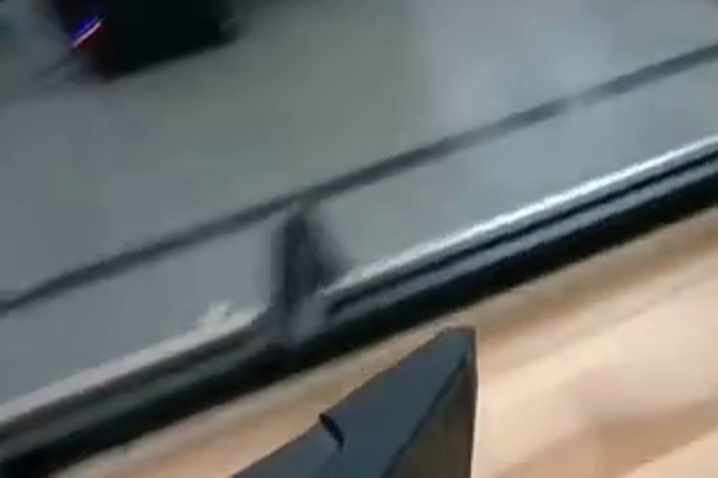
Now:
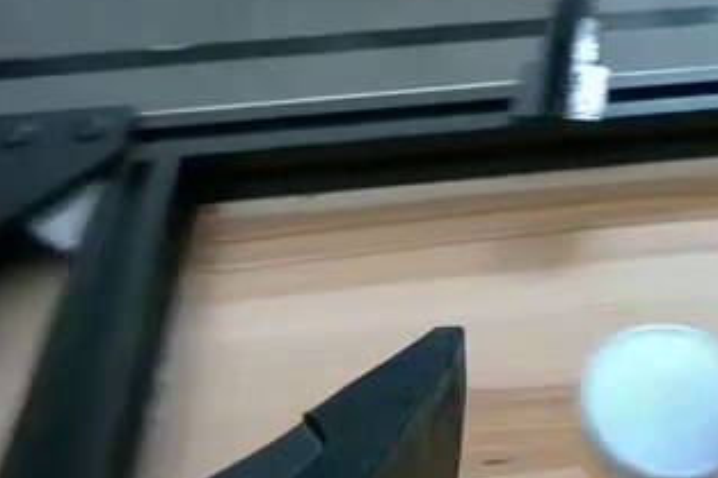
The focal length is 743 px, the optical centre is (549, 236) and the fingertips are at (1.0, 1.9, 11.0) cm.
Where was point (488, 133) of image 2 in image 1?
[252, 361]
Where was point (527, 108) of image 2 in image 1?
[276, 336]
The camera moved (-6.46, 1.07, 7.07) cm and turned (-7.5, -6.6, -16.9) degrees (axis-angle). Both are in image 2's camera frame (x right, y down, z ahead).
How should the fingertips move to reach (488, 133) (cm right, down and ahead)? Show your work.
Match in image 1: (252, 361)
Lens distortion: small
Corrected for the turn = (252, 361) rotated by (7.5, 6.6, 16.9) degrees = (339, 186)
Parallax in x = 339 - 488 = -149 px
Pixels from centre = 339 - 549 = -210 px
Depth = (focal length * move right - pixels from centre * move ahead) / parallax = (743 * (-6.46) - (-210) * 7.07) / (-149) = (-4799.78 - (-1484.7)) / (-149) = -3315.08 / (-149) = 22.2 cm
Right of the camera = (x - centre x) * depth / focal length = (488 - 549) * 22.2 / 743 = -1.8 cm
Down from the camera = (y - centre y) * depth / focal length = (133 - 236) * 22.2 / 743 = -3.1 cm
Offset = (right, down, depth) - fingertips = (-1.8, -3.1, 22.2) - (1.0, 1.9, 11.0) = (-2.8, -5.0, 11.2) cm
Between the fingers? no
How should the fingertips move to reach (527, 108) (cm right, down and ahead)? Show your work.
Match in image 1: (276, 336)
Lens distortion: small
Corrected for the turn = (276, 336) rotated by (7.5, 6.6, 16.9) degrees = (367, 170)
Parallax in x = 367 - 527 = -160 px
Pixels from centre = 367 - 549 = -182 px
Depth = (focal length * move right - pixels from centre * move ahead) / parallax = (743 * (-6.46) - (-182) * 7.07) / (-160) = (-4799.78 - (-1286.74)) / (-160) = -3513.04 / (-160) = 22.0 cm
Right of the camera = (x - centre x) * depth / focal length = (527 - 549) * 22.0 / 743 = -0.7 cm
Down from the camera = (y - centre y) * depth / focal length = (108 - 236) * 22.0 / 743 = -3.8 cm
Offset = (right, down, depth) - fingertips = (-0.7, -3.8, 22.0) - (1.0, 1.9, 11.0) = (-1.7, -5.7, 11.0) cm
Between the fingers? no
